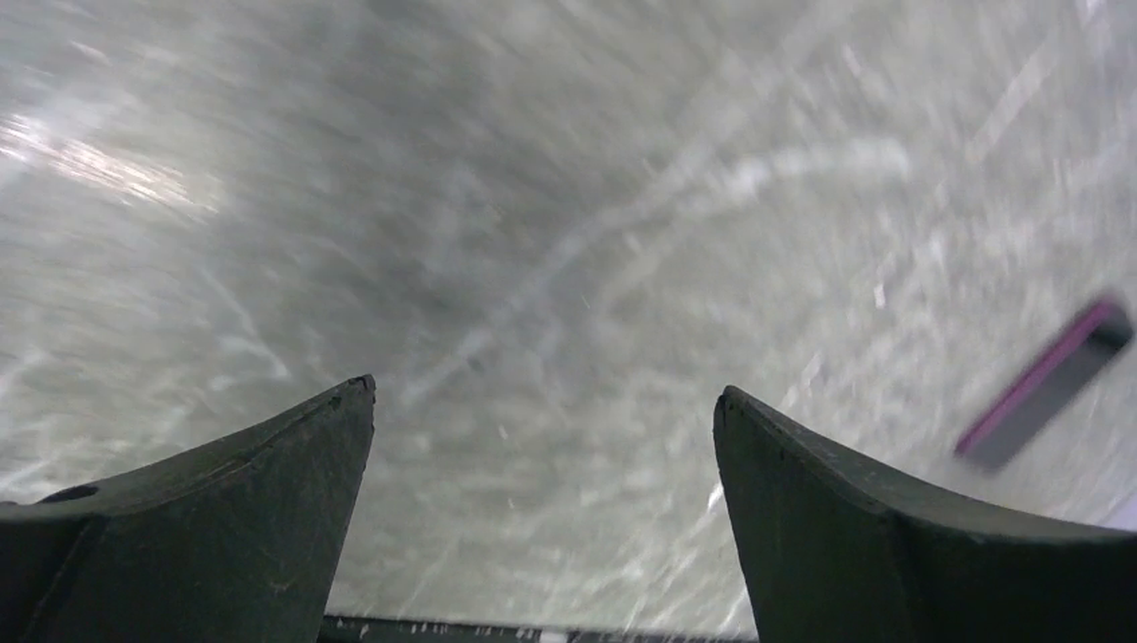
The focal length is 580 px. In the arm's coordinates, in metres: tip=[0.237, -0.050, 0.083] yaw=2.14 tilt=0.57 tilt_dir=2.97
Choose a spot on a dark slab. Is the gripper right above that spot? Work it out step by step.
Dark slab: pixel (1046, 382)
Spot straight below the gripper: (468, 281)
Error right in the image: about 0.407 m
Error up in the image: about -0.138 m
Image right, in the arm's axes = (cos(yaw), sin(yaw)) = (cos(2.14), sin(2.14)) = (-0.539, 0.842)
Image up, in the arm's axes = (-sin(yaw), cos(yaw)) = (-0.842, -0.539)
Move = error right * image right + error up * image up = 0.407 * (-0.539, 0.842) + (-0.138) * (-0.842, -0.539) = (-0.103, 0.417) m
Target = tip + move = (0.237, -0.050) + (-0.103, 0.417) = (0.134, 0.367) m
Distance to move = sqrt((-0.103)^2 + 0.417^2) = 0.430 m
Lined up (within 0.02 m)? 0.430 >= 0.02, so no
